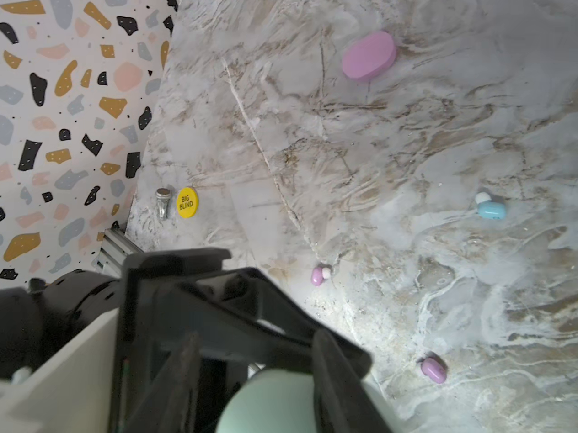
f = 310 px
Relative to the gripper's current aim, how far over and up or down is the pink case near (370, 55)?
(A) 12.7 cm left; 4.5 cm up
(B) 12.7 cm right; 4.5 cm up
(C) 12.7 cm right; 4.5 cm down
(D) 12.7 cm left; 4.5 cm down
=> B
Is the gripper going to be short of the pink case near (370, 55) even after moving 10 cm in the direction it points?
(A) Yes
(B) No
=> A
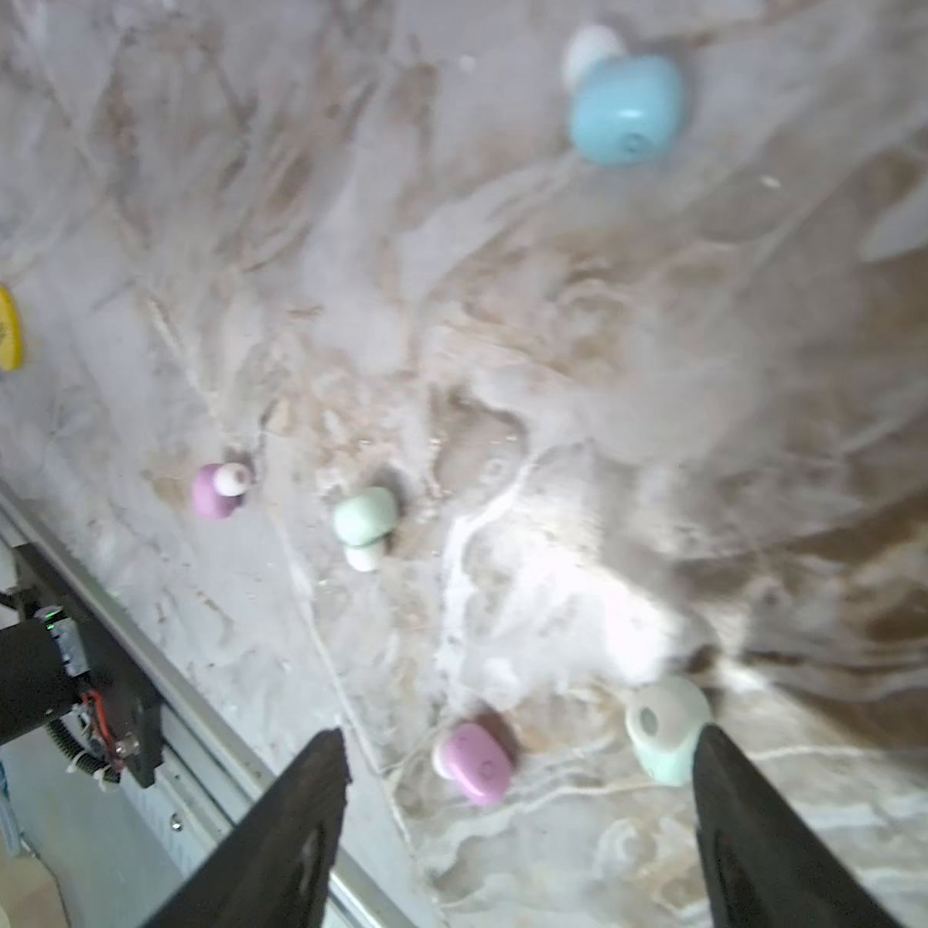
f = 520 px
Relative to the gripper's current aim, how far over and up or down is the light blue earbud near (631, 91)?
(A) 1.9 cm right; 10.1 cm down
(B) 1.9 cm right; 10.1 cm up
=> B
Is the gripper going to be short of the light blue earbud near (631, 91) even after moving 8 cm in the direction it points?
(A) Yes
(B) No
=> B
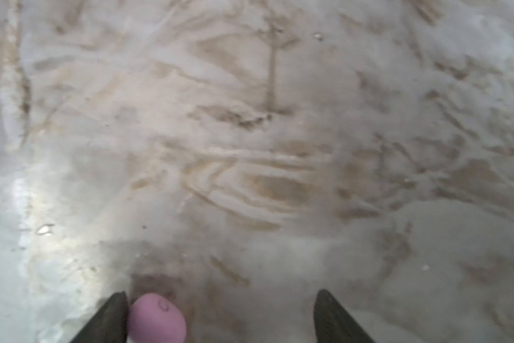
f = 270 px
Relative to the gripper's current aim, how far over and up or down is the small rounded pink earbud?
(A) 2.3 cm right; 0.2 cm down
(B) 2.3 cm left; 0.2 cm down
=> B
